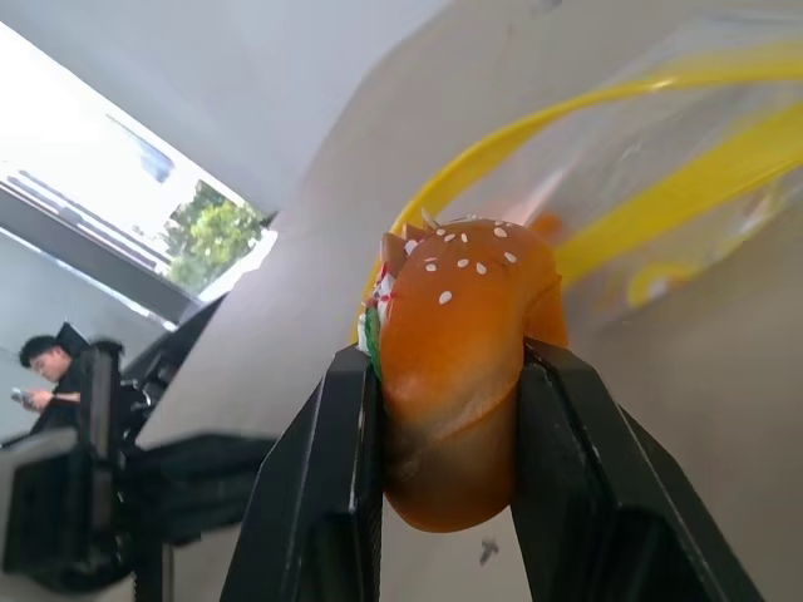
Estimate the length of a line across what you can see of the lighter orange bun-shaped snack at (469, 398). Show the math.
Real size ≈ 5.0 cm
Endpoints: (450, 224), (483, 520)
Size in pixels = √((483 - 450)² + (520 - 224)²) = 298 px
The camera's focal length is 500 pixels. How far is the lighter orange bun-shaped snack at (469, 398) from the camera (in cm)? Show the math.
Depth = focal length · real size / size in pixels = 500 · 5.0 / 298 = 8.4 cm
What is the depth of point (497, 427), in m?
0.07
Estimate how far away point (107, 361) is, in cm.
19.0
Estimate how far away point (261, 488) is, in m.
0.06
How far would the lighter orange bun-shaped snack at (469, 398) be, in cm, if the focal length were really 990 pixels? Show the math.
Depth = focal length · real size / size in pixels = 990 · 5.0 / 298 = 16.6 cm
